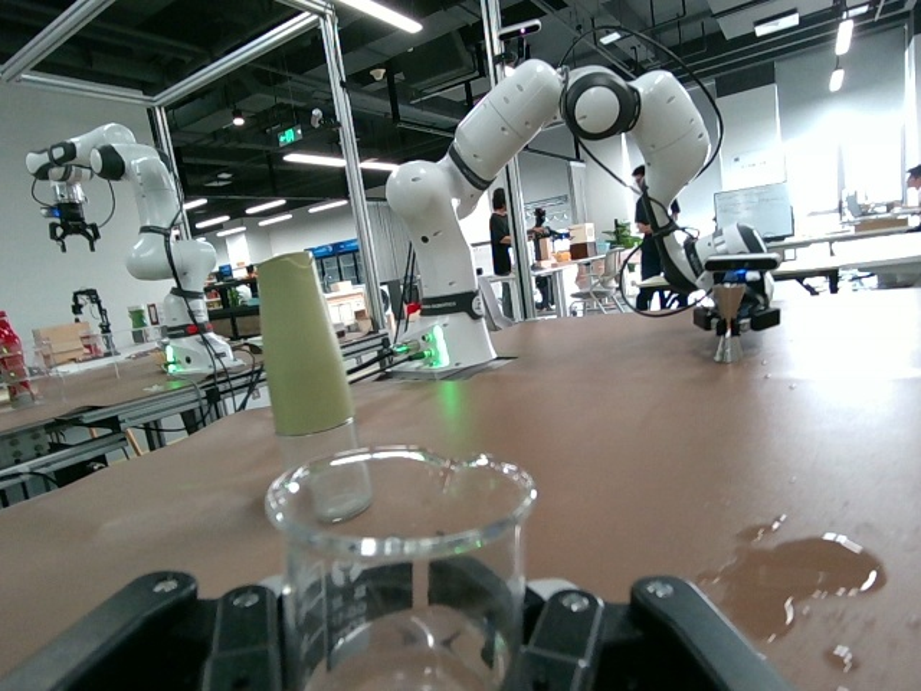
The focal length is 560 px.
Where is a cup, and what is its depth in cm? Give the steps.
Position in the image: (405, 596)
Endpoints: (287, 568), (523, 568)
Size in the image = 523 - 287 = 236 px
Real size ≈ 4.8 cm
Distance from the camera = focal length × real size / size in the image = 560 × 4.8 / 236 = 11.4 cm
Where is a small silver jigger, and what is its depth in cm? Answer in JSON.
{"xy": [727, 294], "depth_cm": 83.3}
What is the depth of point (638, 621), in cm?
10.4
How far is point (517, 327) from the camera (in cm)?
161.8
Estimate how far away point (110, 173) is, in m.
1.58
